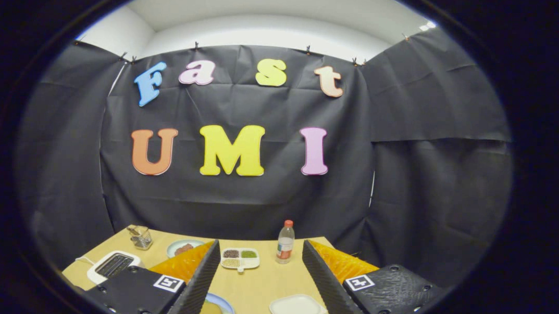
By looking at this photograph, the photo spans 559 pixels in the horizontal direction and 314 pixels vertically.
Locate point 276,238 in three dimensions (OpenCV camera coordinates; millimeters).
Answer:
(-11, 562, 902)

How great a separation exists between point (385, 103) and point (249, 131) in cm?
90.7

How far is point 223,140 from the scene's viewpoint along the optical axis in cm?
87.2

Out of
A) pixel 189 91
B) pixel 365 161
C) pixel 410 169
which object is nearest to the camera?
pixel 410 169

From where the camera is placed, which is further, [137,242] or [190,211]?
[190,211]

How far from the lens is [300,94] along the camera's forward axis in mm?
965

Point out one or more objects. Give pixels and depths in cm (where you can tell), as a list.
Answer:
- divided white dish (240,258): 54.8 cm
- pale wooden table (251,291): 35.8 cm
- clear red-capped bottle (285,242)
- white square tray (296,308)
- white toaster (112,265)

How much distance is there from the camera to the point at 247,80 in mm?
905

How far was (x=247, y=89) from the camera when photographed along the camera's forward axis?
0.904m

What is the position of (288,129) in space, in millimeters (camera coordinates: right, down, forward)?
(55, -182, 943)

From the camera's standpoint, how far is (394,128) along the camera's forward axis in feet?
2.742

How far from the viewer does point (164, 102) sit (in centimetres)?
80.1

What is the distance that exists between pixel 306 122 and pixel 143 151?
0.997 m

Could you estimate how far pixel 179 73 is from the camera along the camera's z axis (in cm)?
81.7

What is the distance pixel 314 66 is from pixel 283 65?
231 millimetres

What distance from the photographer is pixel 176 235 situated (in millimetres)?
661

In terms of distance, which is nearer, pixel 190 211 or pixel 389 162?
pixel 190 211

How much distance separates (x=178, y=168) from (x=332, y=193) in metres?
0.931
